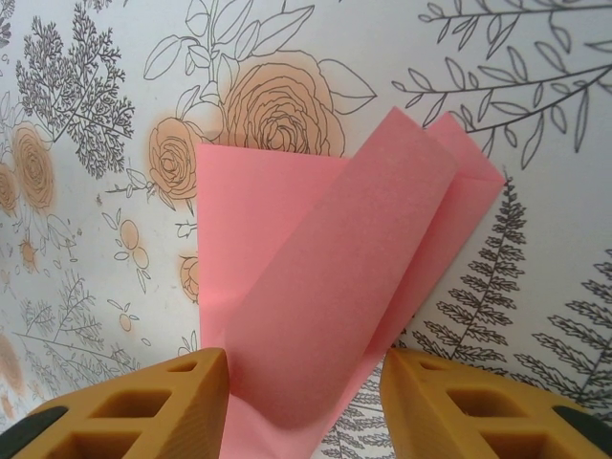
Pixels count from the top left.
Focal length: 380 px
Question: Would you say pixel (256, 256) is behind the paper located at (325, 287), depth-wise, from the camera's view? True or false?
Answer: True.

Question: Depth estimate for pixel (354, 195), please. (in mm) Just the number.
Answer: 79

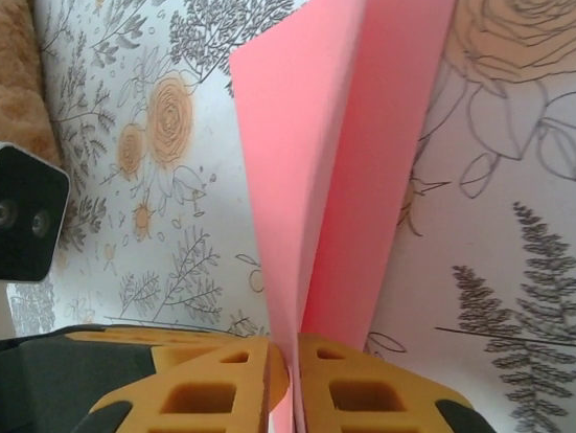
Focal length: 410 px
Question: Would you say pixel (537, 220) is behind pixel (127, 286), depth-wise, from the camera's view? True or false?
Answer: False.

Question: Depth estimate for the folded paper located at (331, 165), please. (in mm) Just the number.
Answer: 117

